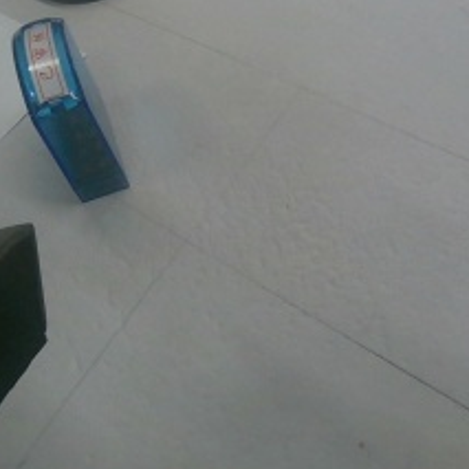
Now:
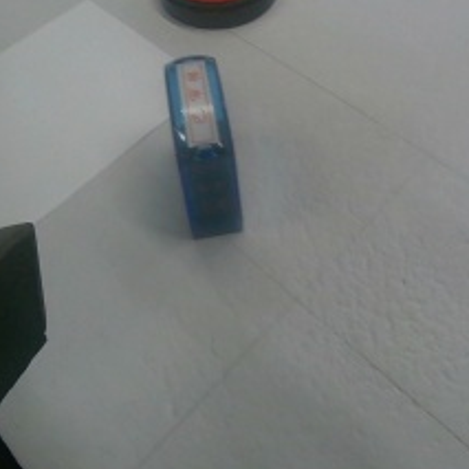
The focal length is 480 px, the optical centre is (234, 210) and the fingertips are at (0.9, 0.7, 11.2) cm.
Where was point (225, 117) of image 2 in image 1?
[72, 69]
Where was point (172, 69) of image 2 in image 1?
[21, 35]
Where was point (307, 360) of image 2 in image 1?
[201, 294]
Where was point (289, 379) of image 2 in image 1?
[186, 315]
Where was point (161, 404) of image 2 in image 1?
[66, 361]
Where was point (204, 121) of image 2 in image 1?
[52, 76]
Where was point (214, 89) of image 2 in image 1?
[60, 45]
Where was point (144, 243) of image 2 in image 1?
[34, 215]
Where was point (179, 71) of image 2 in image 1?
[26, 35]
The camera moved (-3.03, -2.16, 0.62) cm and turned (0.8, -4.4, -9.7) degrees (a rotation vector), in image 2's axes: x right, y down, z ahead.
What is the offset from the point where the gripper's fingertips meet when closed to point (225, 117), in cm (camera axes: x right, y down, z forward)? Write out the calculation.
In image 1: (72, 69)
Lens distortion: small
Without the rotation = (72, 69) rotated by (-0.8, 4.4, 9.7) degrees = (137, 57)
Shift in x = 137 − 225 = -88 px
Pixels from centre = 137 − 234 = -97 px
Depth = (focal length × move right − pixels from centre × move ahead) / shift = (480 × (-3.03) − (-97) × 0.62) / (-88) = (-1454.4 − (-60.14)) / (-88) = -1394.26 / (-88) = 15.8 cm
Right of the camera = (x − centre x) × depth / focal length = (225 − 234) × 15.8 / 480 = -0.3 cm
Down from the camera = (y − centre y) × depth / focal length = (117 − 210) × 15.8 / 480 = -3.1 cm
From the fingertips = (right, down, depth) − fingertips = (-0.3, -3.1, 15.8) − (0.9, 0.7, 11.2) = (-1.2, -3.8, 4.6) cm
Between the fingers? no
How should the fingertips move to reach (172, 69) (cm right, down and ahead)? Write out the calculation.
In image 1: (21, 35)
Lens distortion: small
Without the rotation = (21, 35) rotated by (-0.8, 4.4, 9.7) degrees = (95, 18)
Shift in x = 95 − 172 = -77 px
Pixels from centre = 95 − 234 = -139 px
Depth = (focal length × move right − pixels from centre × move ahead) / shift = (480 × (-3.03) − (-139) × 0.62) / (-77) = (-1454.4 − (-86.18)) / (-77) = -1368.22 / (-77) = 17.8 cm
Right of the camera = (x − centre x) × depth / focal length = (172 − 234) × 17.8 / 480 = -2.3 cm
Down from the camera = (y − centre y) × depth / focal length = (69 − 210) × 17.8 / 480 = -5.2 cm
From the fingertips = (right, down, depth) − fingertips = (-2.3, -5.2, 17.8) − (0.9, 0.7, 11.2) = (-3.2, -5.9, 6.6) cm
Between the fingers? no
